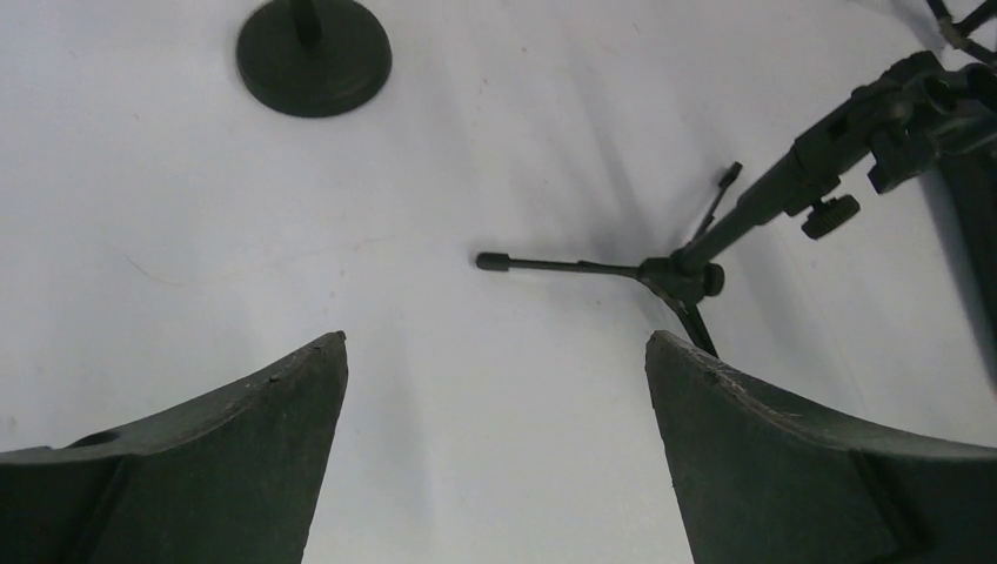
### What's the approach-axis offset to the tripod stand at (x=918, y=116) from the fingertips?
7.0 cm

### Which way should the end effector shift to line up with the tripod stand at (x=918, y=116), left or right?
right

